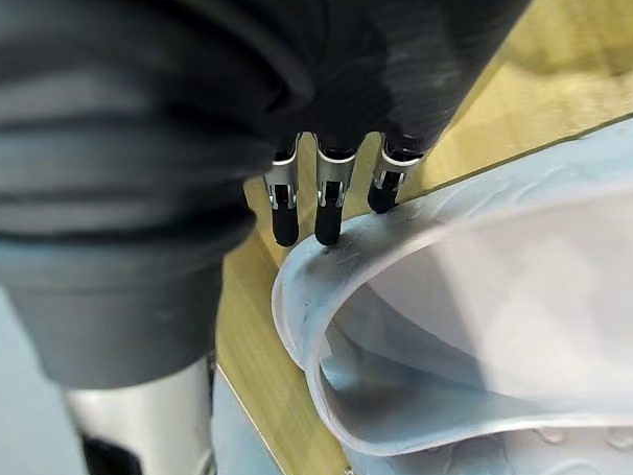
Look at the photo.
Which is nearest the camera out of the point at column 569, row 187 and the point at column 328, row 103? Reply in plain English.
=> Going with the point at column 328, row 103.
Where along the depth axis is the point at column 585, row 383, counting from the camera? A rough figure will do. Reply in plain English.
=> 139 mm, roughly.
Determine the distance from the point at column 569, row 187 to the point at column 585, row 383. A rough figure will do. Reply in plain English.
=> Around 95 mm, point to point.
